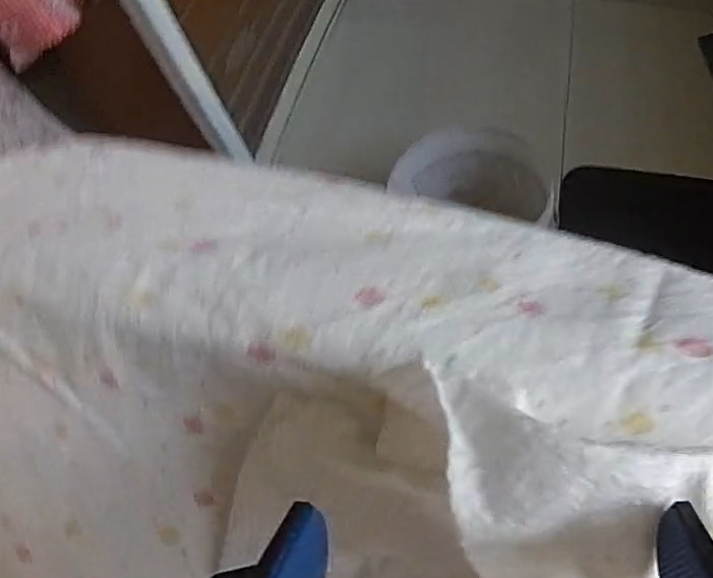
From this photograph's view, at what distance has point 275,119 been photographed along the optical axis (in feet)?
3.954

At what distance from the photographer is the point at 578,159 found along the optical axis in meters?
1.047

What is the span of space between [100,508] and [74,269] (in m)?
0.094

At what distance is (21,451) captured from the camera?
228 millimetres

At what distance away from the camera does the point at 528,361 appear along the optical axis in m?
0.169

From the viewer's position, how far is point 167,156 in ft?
0.898

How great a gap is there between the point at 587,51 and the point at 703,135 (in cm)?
30.2

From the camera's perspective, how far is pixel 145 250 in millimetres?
229

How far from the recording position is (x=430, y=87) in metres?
1.196

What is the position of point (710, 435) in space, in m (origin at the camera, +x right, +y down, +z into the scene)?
(0.094, 0.039, 0.145)

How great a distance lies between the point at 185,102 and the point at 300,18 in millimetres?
412

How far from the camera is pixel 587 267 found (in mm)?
187

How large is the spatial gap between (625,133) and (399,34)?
54.0 centimetres

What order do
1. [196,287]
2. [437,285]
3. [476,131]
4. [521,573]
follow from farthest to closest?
[476,131]
[196,287]
[437,285]
[521,573]

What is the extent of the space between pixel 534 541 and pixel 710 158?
1104 millimetres

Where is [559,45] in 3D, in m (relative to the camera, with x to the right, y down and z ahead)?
(0.395, -0.516, 1.179)

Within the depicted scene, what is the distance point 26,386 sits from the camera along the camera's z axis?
0.237 m

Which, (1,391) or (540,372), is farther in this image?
(1,391)

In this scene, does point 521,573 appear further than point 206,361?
No

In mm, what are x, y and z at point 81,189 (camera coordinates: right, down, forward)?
(-127, -47, 265)

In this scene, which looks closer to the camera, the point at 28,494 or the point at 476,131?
the point at 28,494

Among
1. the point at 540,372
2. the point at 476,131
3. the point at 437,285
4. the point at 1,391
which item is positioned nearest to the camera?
the point at 540,372

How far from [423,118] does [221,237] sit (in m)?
1.004
